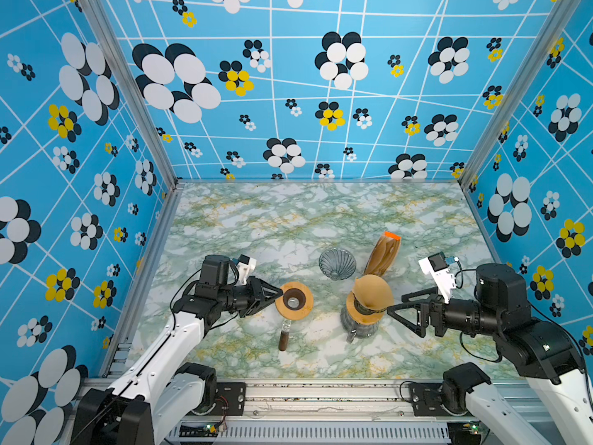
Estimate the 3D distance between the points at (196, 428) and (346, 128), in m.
0.979
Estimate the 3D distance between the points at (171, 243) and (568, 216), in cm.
116.7
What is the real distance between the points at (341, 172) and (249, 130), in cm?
40.6
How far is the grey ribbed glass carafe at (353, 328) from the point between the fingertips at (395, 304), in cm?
19.6
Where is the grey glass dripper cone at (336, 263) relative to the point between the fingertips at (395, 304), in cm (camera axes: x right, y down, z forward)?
-9.0, -3.0, 30.5
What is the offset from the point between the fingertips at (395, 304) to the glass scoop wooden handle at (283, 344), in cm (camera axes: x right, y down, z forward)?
-24.7, 15.1, 14.8
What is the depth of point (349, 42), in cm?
86.8
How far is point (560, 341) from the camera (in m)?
0.452
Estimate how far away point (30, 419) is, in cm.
63.1
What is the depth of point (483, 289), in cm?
51.9
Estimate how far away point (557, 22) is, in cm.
78.7
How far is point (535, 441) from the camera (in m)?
0.528
